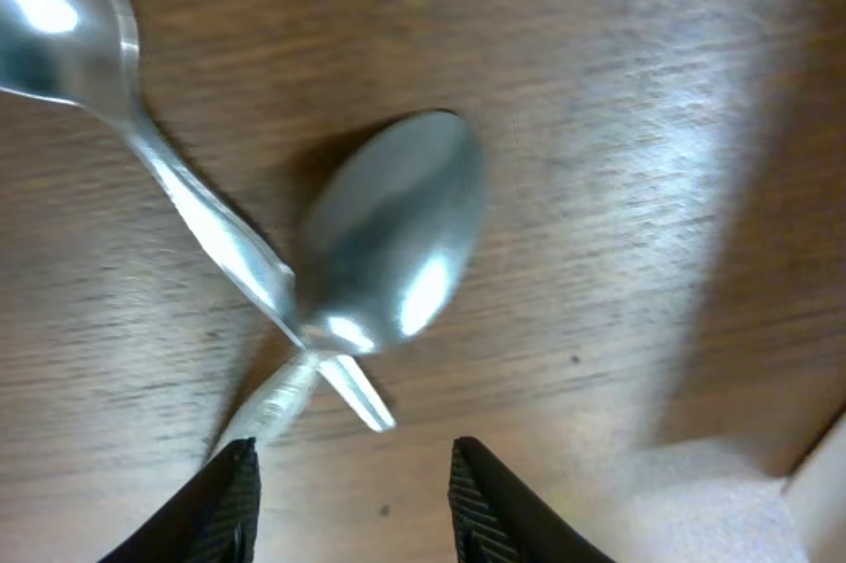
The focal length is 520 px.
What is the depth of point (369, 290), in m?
0.090
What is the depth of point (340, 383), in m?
0.126
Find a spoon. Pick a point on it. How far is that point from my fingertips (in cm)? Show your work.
Where the fingertips would meet: at (353, 466), depth: about 9.5 cm
Spoon: at (391, 226), depth: about 8.6 cm
Ahead = object depth - fingertip depth = 8.6 - 9.5 = -0.9 cm
Right of the fingertips: about 0.6 cm
Down from the fingertips: about -4.3 cm
Total distance = sqrt(ahead^2 + right^2 + down^2) = sqrt((-0.9)^2 + 0.6^2 + (-4.3)^2) = 4.4 cm
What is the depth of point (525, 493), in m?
0.070
